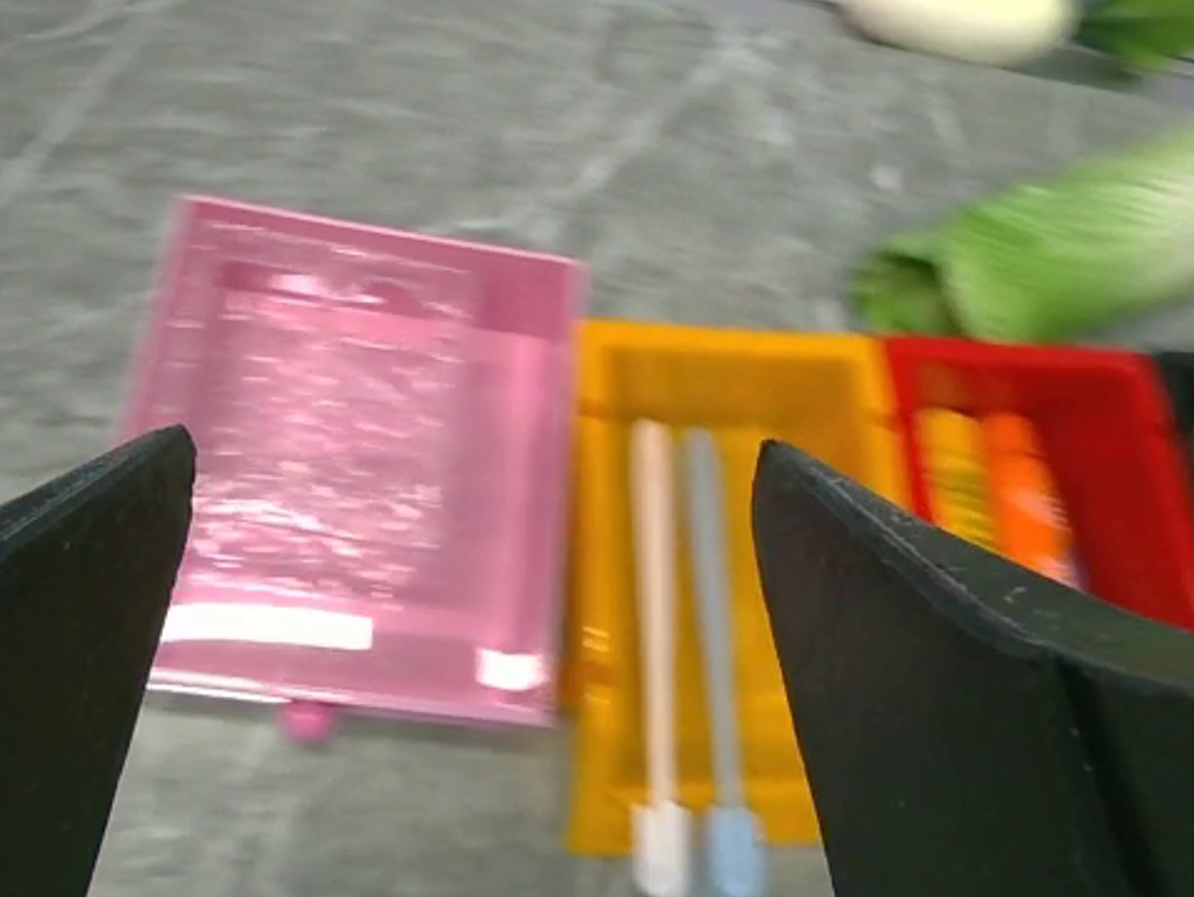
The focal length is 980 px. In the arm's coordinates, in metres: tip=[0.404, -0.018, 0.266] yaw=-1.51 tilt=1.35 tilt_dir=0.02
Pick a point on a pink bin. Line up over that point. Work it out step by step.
Pink bin: pixel (370, 381)
Spot straight below the gripper: (373, 677)
Error right in the picture ≈ -0.010 m
Error up in the picture ≈ 0.118 m
Picture right, in the arm's axes = (cos(yaw), sin(yaw)) = (cos(-1.51), sin(-1.51)) = (0.061, -0.998)
Picture up, in the arm's axes = (-sin(yaw), cos(yaw)) = (0.998, 0.061)
Move = error right × picture right + error up × picture up = -0.010 × (0.061, -0.998) + 0.118 × (0.998, 0.061) = (0.117, 0.017) m
New position = tip + move = (0.404, -0.018) + (0.117, 0.017) = (0.521, -0.001) m
Distance to move = √(0.117² + 0.017²) = 0.118 m
Already lined up (within 0.02 m)? 0.118 ≥ 0.02, so no
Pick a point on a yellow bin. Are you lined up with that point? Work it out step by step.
Yellow bin: pixel (808, 388)
Spot straight below the gripper: (373, 677)
Error right in the picture ≈ 0.163 m
Error up in the picture ≈ 0.109 m
Picture right, in the arm's axes = (cos(yaw), sin(yaw)) = (cos(-1.51), sin(-1.51)) = (0.061, -0.998)
Picture up, in the arm's axes = (-sin(yaw), cos(yaw)) = (0.998, 0.061)
Move = error right × picture right + error up × picture up = 0.163 × (0.061, -0.998) + 0.109 × (0.998, 0.061) = (0.119, -0.156) m
New position = tip + move = (0.404, -0.018) + (0.119, -0.156) = (0.523, -0.174) m
Distance to move = √(0.119² + (-0.156)²) = 0.196 m
Lined up (within 0.02 m)? 0.196 ≥ 0.02, so no
